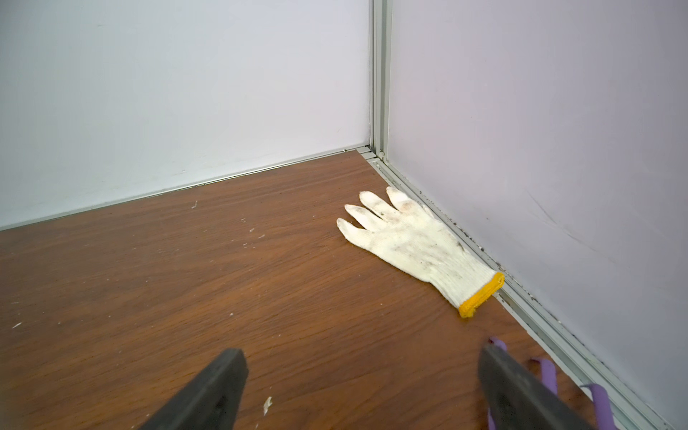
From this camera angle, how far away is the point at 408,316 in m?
0.243

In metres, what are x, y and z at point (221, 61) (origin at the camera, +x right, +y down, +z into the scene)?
(-0.203, -0.226, 0.379)

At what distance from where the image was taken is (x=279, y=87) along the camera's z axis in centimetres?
42.9

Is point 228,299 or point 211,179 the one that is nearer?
point 228,299

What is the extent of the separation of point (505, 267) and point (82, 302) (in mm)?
523

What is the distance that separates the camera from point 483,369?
0.086 m

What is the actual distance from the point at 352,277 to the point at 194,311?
0.172m

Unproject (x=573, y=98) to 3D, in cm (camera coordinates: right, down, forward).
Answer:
(20.9, -10.3, 22.5)

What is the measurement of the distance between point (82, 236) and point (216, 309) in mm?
282

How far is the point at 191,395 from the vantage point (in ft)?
0.235

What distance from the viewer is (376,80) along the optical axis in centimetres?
51.3

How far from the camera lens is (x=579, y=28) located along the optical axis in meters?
0.209

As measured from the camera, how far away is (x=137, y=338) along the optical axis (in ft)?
0.763

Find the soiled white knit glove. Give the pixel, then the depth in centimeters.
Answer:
[413, 242], 31.4 centimeters

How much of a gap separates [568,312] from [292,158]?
0.482m

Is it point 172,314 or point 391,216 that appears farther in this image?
point 391,216

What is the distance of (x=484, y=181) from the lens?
1.125ft

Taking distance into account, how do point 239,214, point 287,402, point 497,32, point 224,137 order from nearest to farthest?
point 287,402 < point 497,32 < point 239,214 < point 224,137
